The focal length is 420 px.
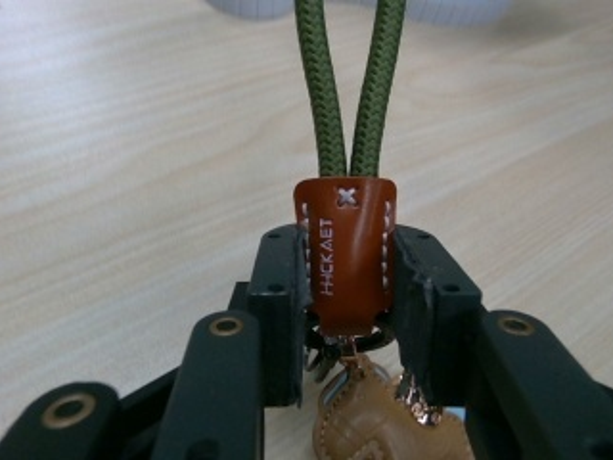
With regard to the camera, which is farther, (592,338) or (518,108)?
(518,108)

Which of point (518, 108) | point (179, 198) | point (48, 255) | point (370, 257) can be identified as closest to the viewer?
point (370, 257)

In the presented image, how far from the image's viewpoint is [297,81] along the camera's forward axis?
222 millimetres

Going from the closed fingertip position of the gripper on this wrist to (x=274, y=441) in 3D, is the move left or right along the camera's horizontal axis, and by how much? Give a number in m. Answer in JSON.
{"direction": "left", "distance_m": 0.021}

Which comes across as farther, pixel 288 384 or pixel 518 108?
pixel 518 108

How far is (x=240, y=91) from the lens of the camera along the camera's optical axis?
0.21 metres

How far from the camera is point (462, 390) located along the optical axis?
0.256 ft

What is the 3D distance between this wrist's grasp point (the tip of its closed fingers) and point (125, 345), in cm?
7.9

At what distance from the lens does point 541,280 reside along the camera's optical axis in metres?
0.18

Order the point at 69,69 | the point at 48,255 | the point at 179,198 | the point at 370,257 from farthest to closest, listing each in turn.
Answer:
the point at 69,69 → the point at 179,198 → the point at 48,255 → the point at 370,257

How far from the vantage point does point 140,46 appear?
0.711 feet

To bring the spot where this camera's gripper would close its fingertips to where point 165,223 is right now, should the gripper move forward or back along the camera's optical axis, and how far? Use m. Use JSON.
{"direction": "forward", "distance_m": 0.049}

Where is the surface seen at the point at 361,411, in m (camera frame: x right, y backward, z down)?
(0.012, -0.091, 0.040)

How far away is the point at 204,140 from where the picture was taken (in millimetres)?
188

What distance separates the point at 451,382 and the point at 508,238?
0.421ft

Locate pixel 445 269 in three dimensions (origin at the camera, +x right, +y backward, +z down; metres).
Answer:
(0.028, -0.083, 0.008)

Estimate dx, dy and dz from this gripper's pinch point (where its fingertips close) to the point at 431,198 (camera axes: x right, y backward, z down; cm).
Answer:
(4.7, -7.8, -2.2)

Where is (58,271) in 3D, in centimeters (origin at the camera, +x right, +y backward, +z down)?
(-8.6, -14.5, 1.4)

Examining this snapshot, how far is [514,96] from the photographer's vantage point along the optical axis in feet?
0.81

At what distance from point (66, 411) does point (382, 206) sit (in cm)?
7.1

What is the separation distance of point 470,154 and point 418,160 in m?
0.03

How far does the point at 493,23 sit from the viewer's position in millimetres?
292

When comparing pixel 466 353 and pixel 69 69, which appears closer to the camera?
pixel 466 353

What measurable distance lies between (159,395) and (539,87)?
280 millimetres

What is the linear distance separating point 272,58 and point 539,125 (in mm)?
156

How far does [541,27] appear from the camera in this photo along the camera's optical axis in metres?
0.30

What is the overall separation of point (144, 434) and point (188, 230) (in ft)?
0.34
